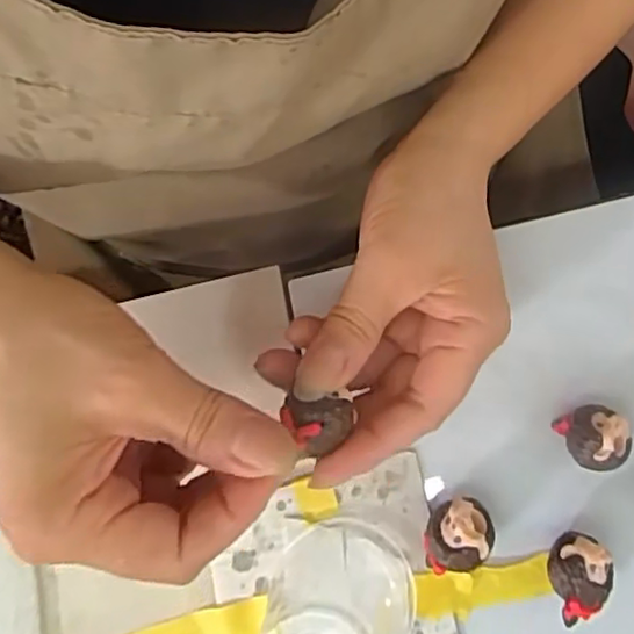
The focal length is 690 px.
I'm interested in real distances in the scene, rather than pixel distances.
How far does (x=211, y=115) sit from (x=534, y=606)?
0.754 feet

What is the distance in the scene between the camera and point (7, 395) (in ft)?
0.744

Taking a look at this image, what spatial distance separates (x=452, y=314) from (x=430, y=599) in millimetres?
123

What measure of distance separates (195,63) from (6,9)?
0.048 meters

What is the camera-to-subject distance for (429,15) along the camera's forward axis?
237 mm

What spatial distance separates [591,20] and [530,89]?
0.160ft

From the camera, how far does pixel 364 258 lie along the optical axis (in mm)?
257

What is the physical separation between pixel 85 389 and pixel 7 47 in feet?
0.329

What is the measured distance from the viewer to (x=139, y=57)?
7.34 inches

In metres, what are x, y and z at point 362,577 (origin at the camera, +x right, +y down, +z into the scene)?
(0.022, 0.097, 0.308)

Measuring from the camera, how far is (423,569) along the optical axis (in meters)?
0.304

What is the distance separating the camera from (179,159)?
24.6cm

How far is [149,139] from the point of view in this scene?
231 mm

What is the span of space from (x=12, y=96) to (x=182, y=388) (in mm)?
105

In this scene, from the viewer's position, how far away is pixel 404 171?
0.839ft

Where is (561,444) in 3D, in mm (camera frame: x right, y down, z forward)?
(104, 50, 297)

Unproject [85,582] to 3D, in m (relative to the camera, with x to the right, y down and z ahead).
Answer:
(-0.088, 0.099, 0.333)

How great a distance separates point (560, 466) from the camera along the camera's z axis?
29.9 cm
